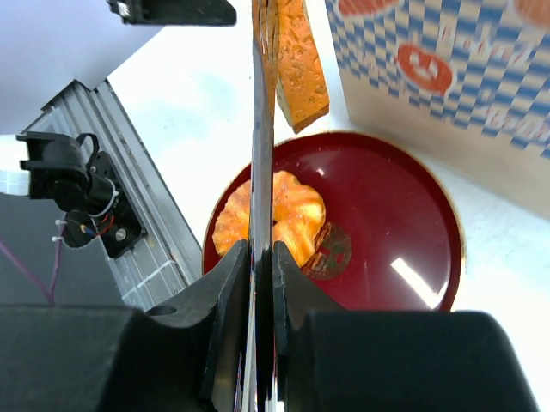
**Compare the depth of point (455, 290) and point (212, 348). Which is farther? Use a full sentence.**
Between point (212, 348) and point (455, 290), the one that lies farther from the camera is point (455, 290).

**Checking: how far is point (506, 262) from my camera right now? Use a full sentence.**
Point (506, 262) lies at roughly 0.344 meters from the camera.

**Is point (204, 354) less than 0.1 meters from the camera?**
Yes.

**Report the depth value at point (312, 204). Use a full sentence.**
The camera depth at point (312, 204) is 0.394 meters.

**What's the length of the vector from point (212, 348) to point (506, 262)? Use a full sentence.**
From point (212, 348) to point (506, 262) it is 0.376 meters.

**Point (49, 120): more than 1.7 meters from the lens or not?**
No.

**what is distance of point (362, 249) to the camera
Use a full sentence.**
In this image, the depth of point (362, 249) is roughly 0.394 meters.

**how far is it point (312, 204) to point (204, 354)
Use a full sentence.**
The distance separating point (312, 204) and point (204, 354) is roughly 0.341 meters.

